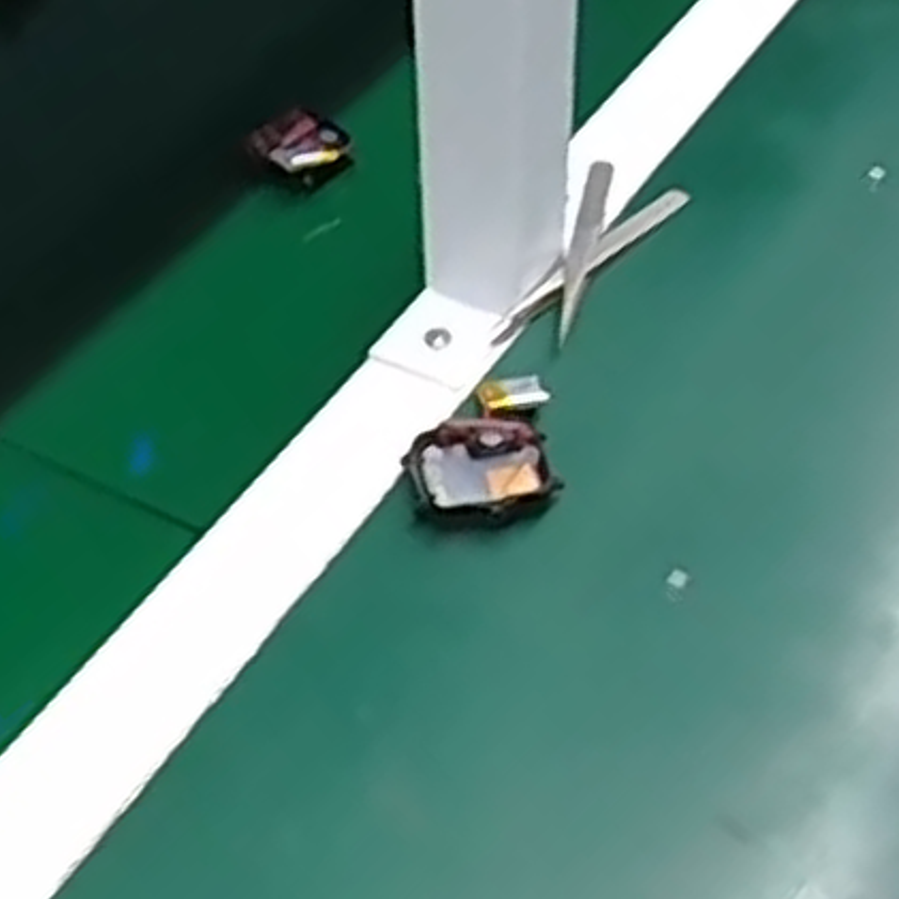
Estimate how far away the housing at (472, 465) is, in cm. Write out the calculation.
Edges: (405, 479), (558, 479)
True size parallel to the image plane ≈ 5.1 cm
Apparent size = 558 − 405 = 153 px
Focal length ≈ 1500 px
Distance = focal length × true size ÷ apparent size = 1500 × 5.1 ÷ 153 = 50.0 cm
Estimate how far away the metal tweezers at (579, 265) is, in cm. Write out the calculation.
Edges: (602, 160), (500, 342)
True size parallel to the image plane ≈ 8.0 cm
Apparent size = √((602 − 500)² + (342 − 160)²) = 209 px
Distance = focal length × true size ÷ apparent size = 1500 × 8.0 ÷ 209 = 57.4 cm
